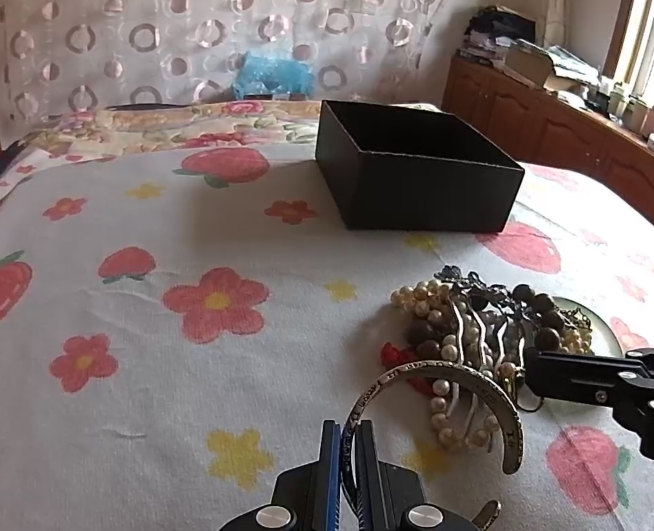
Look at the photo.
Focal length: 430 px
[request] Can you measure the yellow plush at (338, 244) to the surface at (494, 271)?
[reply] I can't see the yellow plush here.
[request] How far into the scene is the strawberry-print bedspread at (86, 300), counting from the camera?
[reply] 20.3 cm.
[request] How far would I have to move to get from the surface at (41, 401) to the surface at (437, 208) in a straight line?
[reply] 26.1 cm.
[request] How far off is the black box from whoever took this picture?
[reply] 26.4 cm.
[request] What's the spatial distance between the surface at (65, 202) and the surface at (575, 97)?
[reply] 188.8 cm.
